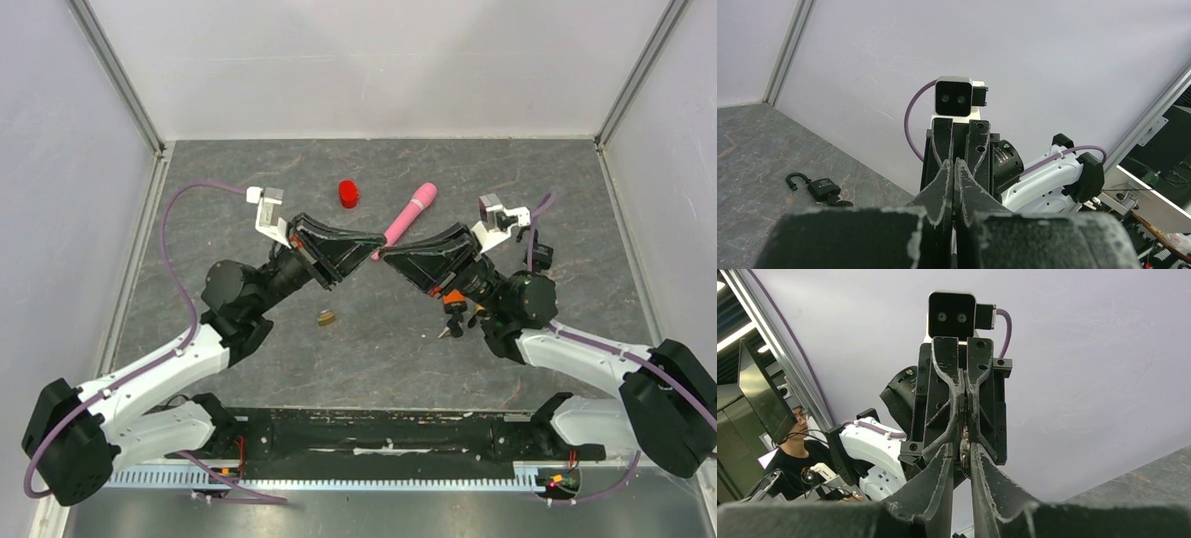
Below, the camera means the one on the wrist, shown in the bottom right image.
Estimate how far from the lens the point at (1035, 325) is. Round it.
About 72 cm.
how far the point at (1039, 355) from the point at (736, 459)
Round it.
About 558 cm.
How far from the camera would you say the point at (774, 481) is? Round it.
About 72 cm.
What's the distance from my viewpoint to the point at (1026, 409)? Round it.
About 76 cm.
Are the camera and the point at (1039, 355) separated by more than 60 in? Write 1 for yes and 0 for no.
0
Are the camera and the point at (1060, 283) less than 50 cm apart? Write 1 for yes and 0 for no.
0
